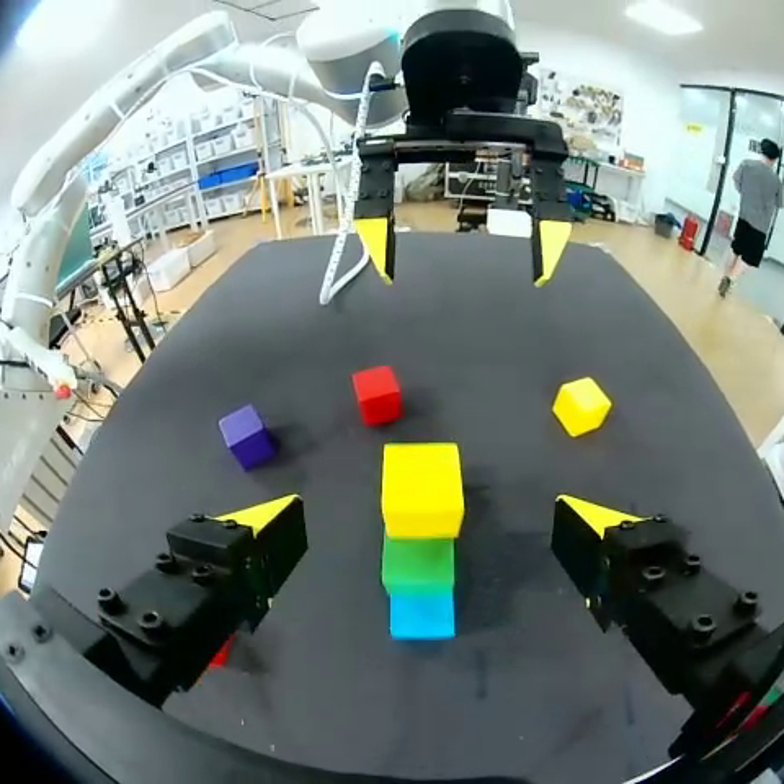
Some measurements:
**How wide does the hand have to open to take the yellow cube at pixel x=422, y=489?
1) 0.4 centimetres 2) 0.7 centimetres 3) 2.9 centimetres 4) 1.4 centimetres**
3

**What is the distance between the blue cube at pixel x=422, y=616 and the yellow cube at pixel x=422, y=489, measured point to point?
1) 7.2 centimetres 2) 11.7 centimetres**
1

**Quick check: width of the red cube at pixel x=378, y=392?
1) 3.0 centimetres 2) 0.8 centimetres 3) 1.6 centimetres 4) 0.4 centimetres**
1

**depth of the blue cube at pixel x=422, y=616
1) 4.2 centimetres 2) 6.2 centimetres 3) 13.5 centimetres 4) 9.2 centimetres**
3

